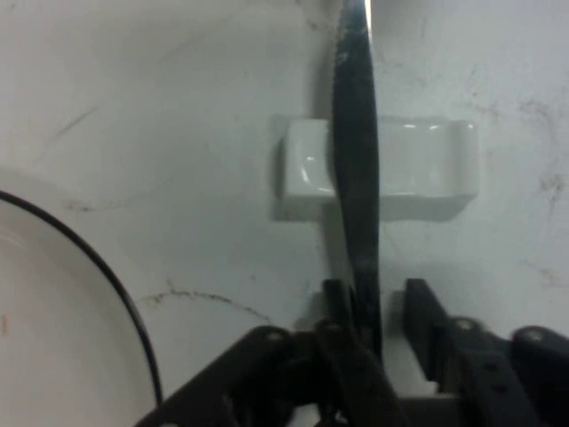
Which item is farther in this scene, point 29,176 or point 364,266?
point 29,176

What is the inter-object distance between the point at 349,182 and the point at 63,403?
0.427 ft

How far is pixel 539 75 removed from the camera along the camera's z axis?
227 millimetres

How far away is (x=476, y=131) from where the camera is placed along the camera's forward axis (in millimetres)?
203

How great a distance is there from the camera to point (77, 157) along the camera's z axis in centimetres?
21.8

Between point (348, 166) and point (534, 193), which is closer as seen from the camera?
point (348, 166)

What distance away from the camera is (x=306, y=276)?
0.208m

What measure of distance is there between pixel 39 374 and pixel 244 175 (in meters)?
0.105

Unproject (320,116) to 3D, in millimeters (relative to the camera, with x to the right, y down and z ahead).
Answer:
(15, -40, 223)

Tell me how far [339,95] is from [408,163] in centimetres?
3.6

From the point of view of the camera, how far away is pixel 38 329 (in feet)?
0.660

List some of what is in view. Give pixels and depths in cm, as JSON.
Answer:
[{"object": "knife", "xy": [356, 160], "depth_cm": 19.6}]

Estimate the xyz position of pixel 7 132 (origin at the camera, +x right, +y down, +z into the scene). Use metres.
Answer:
(-0.112, -0.033, 0.220)

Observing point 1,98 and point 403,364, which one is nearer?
point 403,364

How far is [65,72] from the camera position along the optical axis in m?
0.226

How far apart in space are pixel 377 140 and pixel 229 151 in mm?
60

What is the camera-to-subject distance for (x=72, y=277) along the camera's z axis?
20.5 centimetres

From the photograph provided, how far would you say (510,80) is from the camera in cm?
22.6
